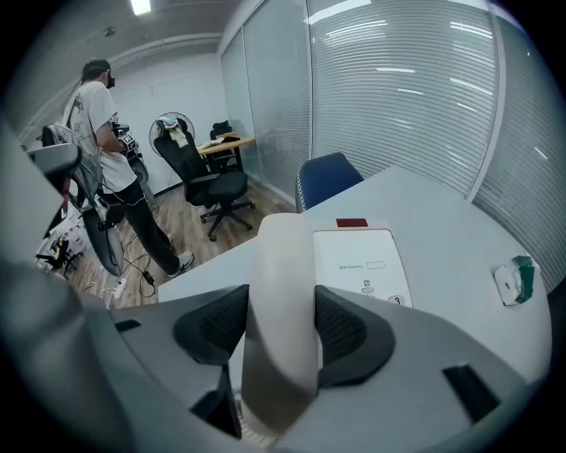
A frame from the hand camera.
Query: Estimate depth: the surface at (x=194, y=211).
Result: 1.79 metres
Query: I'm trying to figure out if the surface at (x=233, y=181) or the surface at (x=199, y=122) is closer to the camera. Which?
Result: the surface at (x=233, y=181)
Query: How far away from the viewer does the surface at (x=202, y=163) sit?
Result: 1.17 metres
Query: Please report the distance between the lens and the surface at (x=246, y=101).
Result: 1.47 metres
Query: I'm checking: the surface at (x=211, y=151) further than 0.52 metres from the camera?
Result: yes
